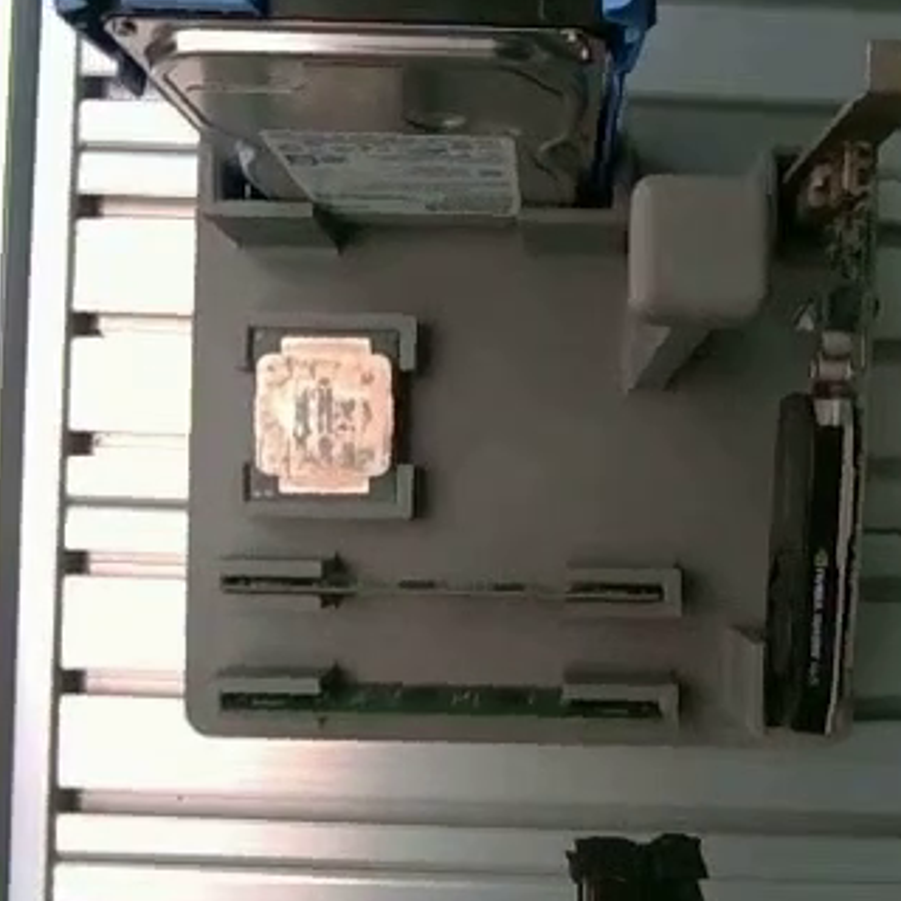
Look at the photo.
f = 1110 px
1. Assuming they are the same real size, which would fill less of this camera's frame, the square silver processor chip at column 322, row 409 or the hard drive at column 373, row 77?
the square silver processor chip
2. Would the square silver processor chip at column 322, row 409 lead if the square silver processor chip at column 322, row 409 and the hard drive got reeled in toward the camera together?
no
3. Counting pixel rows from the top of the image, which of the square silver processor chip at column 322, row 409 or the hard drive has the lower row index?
the hard drive
